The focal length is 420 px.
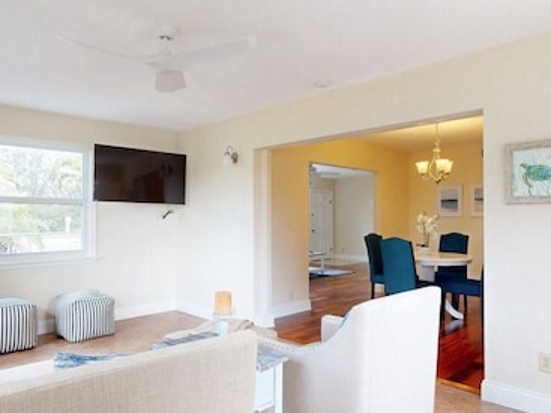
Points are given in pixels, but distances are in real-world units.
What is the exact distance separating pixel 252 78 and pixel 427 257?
2.67m

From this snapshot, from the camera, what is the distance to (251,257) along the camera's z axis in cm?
465

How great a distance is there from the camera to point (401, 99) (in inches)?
132

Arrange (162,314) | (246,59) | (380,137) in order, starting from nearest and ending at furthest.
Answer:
(246,59)
(162,314)
(380,137)

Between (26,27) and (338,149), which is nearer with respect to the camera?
(26,27)

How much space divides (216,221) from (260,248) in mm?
748

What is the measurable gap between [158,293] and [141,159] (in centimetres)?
173

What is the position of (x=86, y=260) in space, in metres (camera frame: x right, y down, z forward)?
(-2.17, 0.62, 4.87)

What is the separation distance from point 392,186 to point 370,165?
1010 mm

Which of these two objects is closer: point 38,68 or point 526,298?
point 526,298

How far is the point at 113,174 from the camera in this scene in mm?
4861

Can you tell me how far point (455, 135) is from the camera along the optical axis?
6483mm

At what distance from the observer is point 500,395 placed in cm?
276

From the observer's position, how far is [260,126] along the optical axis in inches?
179

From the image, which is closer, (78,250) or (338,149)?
(78,250)

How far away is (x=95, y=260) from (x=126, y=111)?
5.76 feet

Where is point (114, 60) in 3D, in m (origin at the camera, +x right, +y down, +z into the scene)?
(-1.17, -1.06, 3.11)

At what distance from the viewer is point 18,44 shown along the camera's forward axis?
9.26ft

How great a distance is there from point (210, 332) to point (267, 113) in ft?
9.30

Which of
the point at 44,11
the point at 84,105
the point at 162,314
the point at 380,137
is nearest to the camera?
the point at 44,11

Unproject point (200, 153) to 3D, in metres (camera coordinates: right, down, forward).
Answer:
(-0.94, -0.66, 5.34)

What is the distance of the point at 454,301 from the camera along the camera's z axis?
5.74 metres

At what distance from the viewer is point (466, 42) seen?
2.80 meters
